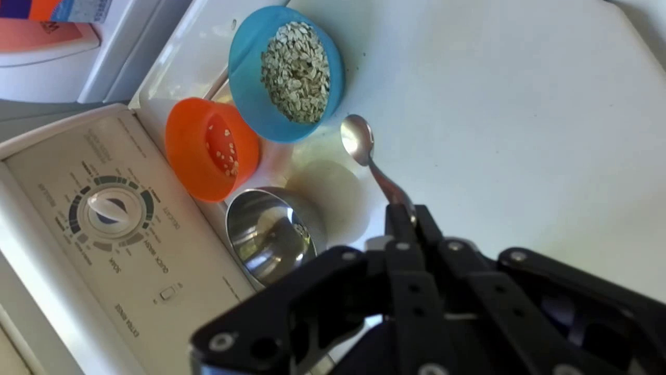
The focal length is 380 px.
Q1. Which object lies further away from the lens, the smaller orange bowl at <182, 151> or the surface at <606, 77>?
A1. The smaller orange bowl at <182, 151>

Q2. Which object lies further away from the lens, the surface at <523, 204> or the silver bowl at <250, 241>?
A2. The silver bowl at <250, 241>

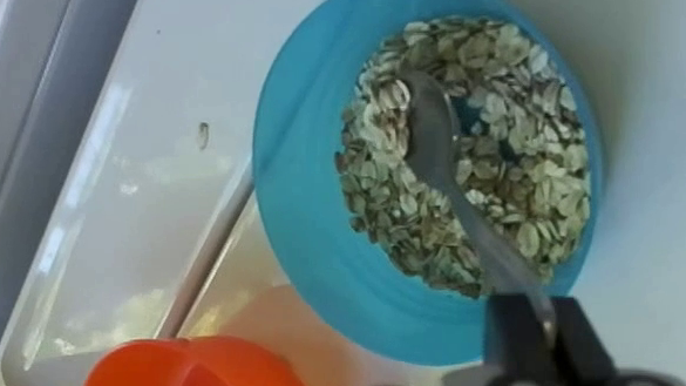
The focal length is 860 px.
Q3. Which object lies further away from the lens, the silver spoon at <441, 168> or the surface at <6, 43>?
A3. The surface at <6, 43>

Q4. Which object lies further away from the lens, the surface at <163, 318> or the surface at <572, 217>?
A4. The surface at <163, 318>

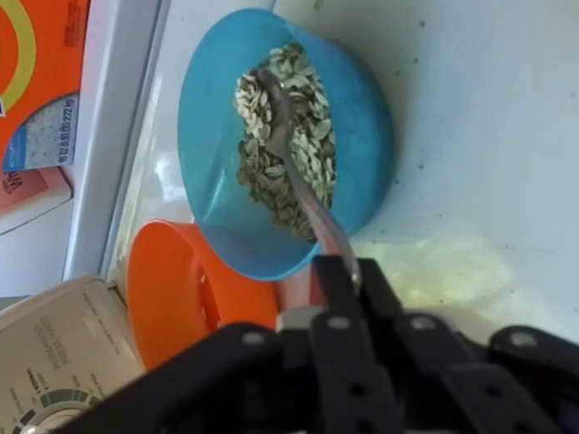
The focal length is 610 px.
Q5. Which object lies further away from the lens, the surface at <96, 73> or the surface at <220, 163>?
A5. The surface at <96, 73>

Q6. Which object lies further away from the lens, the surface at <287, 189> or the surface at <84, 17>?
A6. The surface at <84, 17>

